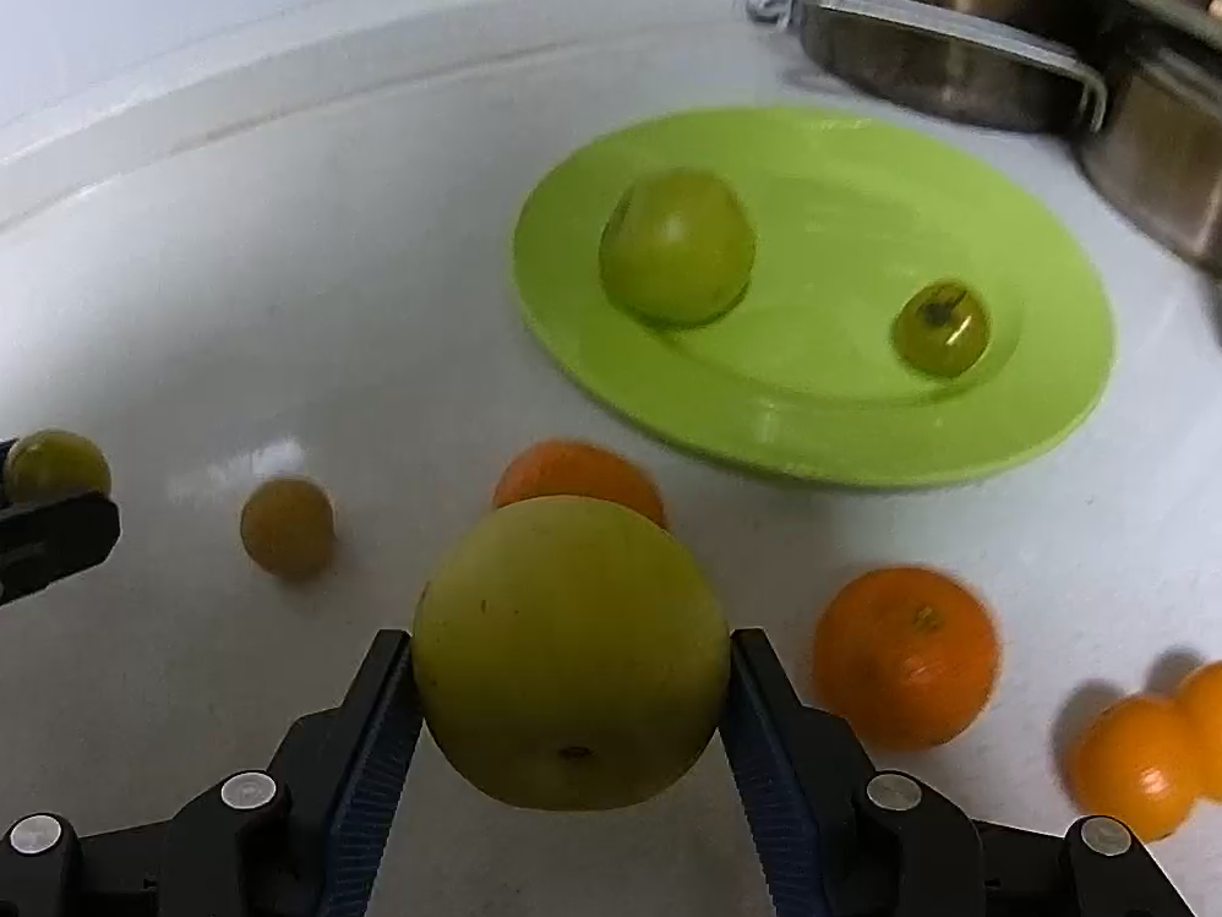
Trimming the picture strip by strip from its top, does the green apple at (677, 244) survive longer than the large round yellow-green fruit at (568, 653)? -> no
If only the right half of the picture were kept, would the part of the oval lime-green plastic plate at (861, 211) be cropped out? -> no
If a function returns true when its first argument is farther from the camera, does `check(the green apple, the large round yellow-green fruit at (568, 653))` return true? -> yes
If the picture were mirrored top-to-bottom, would the large round yellow-green fruit at (568, 653) then sit nearer the bottom edge than the green apple? -> no
